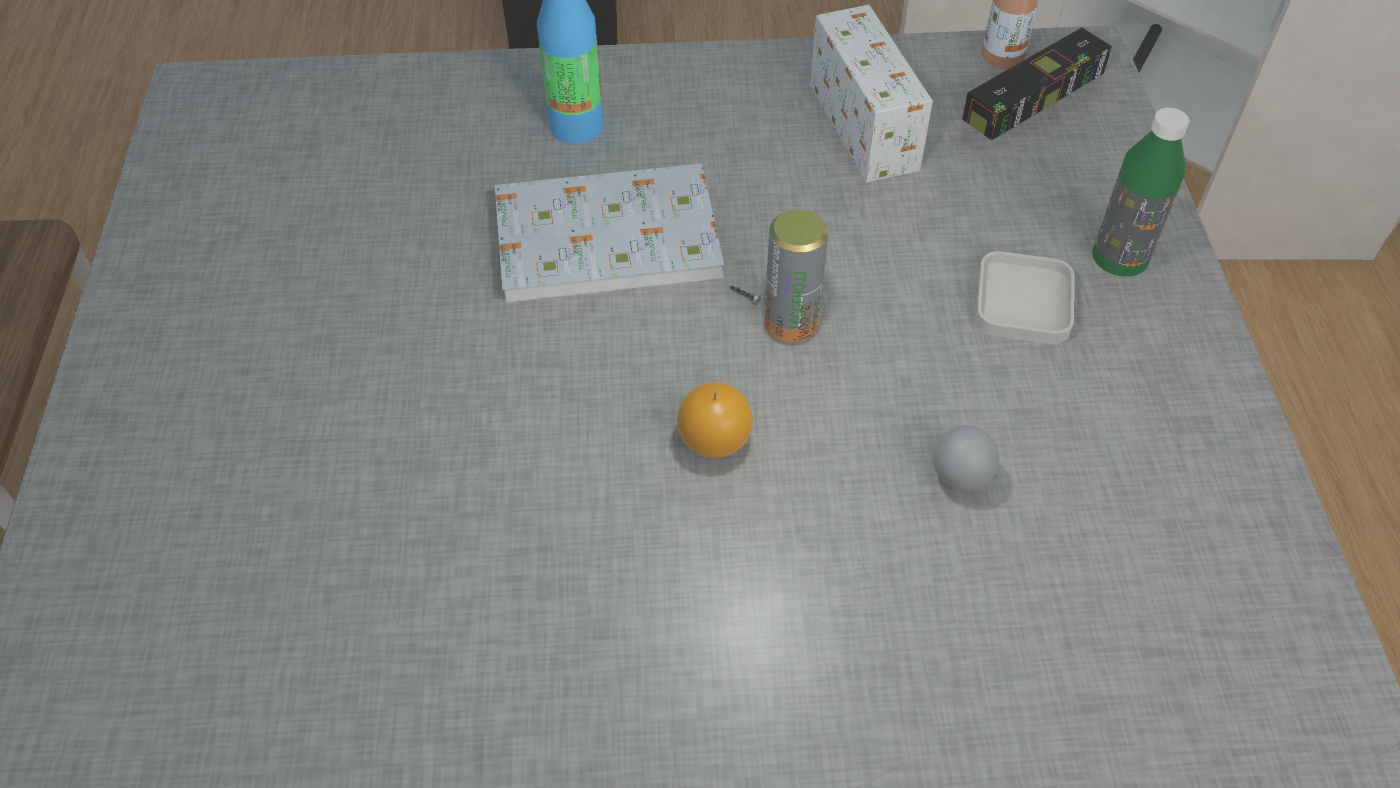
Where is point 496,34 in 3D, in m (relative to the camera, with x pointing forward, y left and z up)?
(2.666, 0.429, 0.758)

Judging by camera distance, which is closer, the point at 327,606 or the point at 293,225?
the point at 327,606

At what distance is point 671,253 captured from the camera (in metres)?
1.265

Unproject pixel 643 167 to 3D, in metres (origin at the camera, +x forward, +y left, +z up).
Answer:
(1.371, 0.061, 0.246)

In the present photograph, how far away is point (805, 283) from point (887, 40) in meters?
0.358

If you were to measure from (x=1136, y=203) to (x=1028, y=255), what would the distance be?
11.7 cm

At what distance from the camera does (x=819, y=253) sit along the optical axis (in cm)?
112.5

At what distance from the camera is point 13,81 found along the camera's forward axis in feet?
8.448

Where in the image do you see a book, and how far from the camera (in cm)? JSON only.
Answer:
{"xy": [606, 233], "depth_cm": 128.3}

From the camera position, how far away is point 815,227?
1127 mm

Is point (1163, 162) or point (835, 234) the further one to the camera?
point (835, 234)

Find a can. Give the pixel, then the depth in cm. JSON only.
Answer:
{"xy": [795, 275], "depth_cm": 113.8}

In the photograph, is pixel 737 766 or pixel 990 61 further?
pixel 990 61

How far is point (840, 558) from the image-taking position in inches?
42.29

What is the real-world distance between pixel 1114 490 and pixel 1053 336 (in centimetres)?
17.1

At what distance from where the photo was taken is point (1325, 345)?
2142 millimetres

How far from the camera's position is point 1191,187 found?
7.800ft

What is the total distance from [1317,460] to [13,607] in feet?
5.955

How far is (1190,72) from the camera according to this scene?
2.573m
